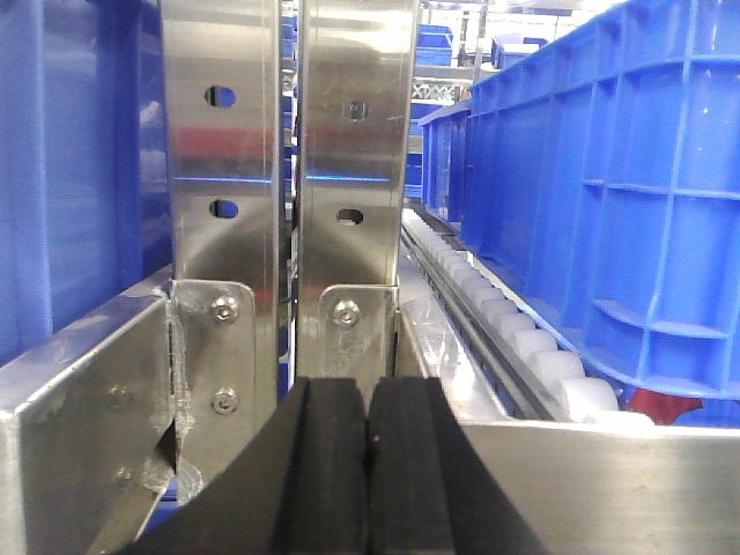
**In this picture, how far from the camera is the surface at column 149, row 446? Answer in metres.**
0.261 metres

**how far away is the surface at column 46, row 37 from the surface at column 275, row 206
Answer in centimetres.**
10.2 centimetres

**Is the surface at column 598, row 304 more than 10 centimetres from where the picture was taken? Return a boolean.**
true

